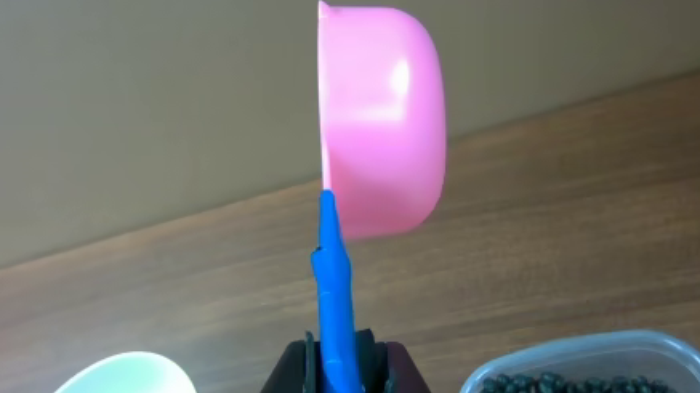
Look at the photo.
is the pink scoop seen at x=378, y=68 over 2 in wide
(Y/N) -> N
